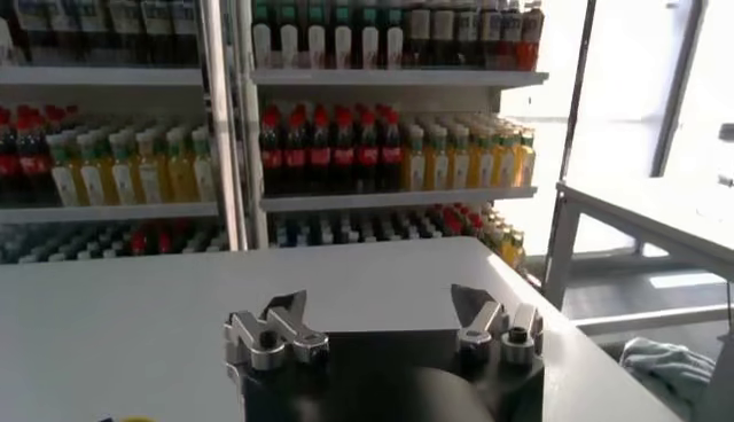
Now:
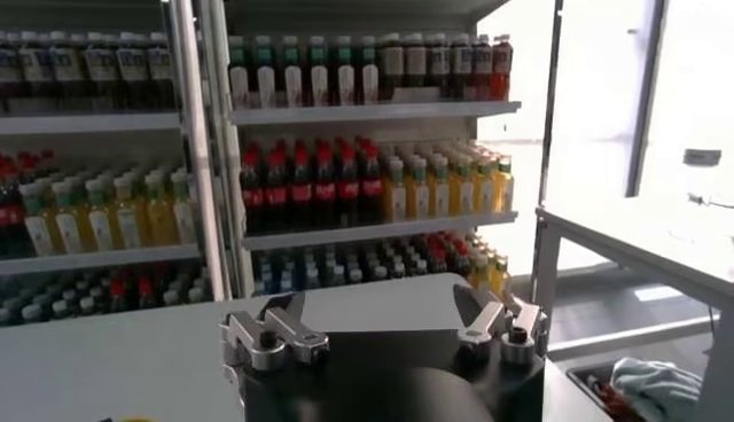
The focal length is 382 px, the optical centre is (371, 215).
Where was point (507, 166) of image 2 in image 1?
[529, 140]
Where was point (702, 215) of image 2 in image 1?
[731, 195]
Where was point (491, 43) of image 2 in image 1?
[521, 9]
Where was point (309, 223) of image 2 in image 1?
[326, 187]
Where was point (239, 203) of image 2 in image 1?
[257, 166]
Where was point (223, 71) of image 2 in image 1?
[245, 29]
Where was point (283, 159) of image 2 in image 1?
[303, 122]
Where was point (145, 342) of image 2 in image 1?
[168, 282]
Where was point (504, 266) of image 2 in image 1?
[519, 242]
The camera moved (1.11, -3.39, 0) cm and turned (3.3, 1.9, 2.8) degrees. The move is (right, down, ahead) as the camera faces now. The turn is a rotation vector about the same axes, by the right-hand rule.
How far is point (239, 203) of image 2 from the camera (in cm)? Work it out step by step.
In image 1: (257, 166)
Lens distortion: small
With the camera's turn undone = (257, 166) rotated by (-3.3, -1.9, -2.8) degrees = (242, 194)
Disparity in y = 194 - 203 = -9 px, too small to triangulate
Depth by eye ≈ 110.4 cm
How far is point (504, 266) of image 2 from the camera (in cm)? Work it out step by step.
In image 1: (519, 242)
Lens distortion: small
With the camera's turn undone = (519, 242) rotated by (-3.3, -1.9, -2.8) degrees = (507, 257)
Disparity in y = 257 - 266 = -9 px, too small to triangulate
Depth by eye ≈ 128.0 cm
